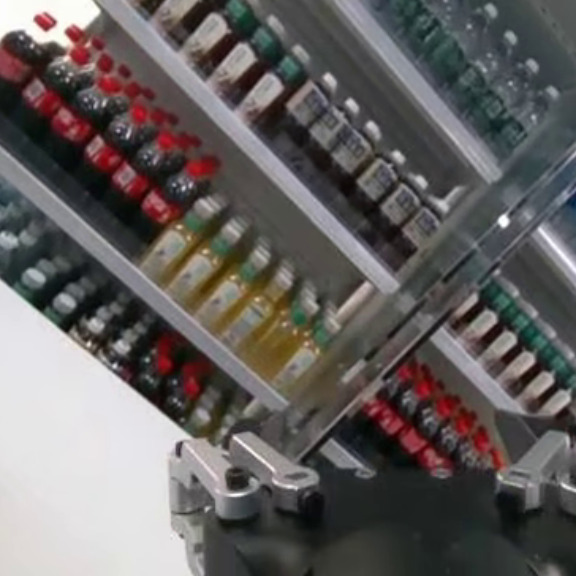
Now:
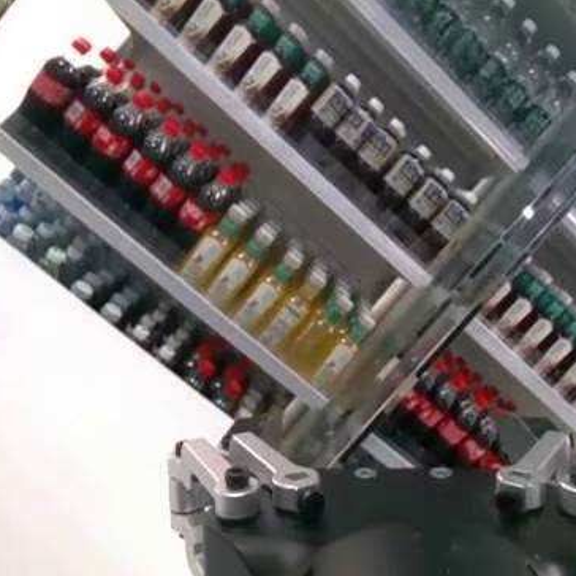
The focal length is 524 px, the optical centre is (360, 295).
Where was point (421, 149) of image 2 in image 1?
[396, 154]
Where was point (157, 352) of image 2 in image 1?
[112, 346]
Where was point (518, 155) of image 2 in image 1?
[492, 167]
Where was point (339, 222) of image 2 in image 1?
[309, 222]
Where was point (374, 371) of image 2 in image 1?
[337, 375]
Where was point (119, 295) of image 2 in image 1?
[74, 284]
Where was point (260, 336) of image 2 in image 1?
[221, 335]
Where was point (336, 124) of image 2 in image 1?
[310, 123]
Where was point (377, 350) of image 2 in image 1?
[341, 354]
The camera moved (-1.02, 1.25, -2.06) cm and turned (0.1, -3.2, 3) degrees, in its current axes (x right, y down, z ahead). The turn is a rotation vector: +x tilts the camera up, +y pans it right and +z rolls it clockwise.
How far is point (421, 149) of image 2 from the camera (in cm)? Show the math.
Match in image 1: (396, 154)
Lens distortion: small
Without the rotation = (396, 154) rotated by (-0.1, 3.2, -3) degrees = (418, 152)
Shift in x = 418 - 421 = -3 px, too small to triangulate
Estimated depth ≈ 117.0 cm
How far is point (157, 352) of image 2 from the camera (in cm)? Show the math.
Match in image 1: (112, 346)
Lens distortion: small
Without the rotation = (112, 346) rotated by (-0.1, 3.2, -3) degrees = (150, 358)
Shift in x = 150 - 157 = -7 px, too small to triangulate
Estimated depth ≈ 111.7 cm
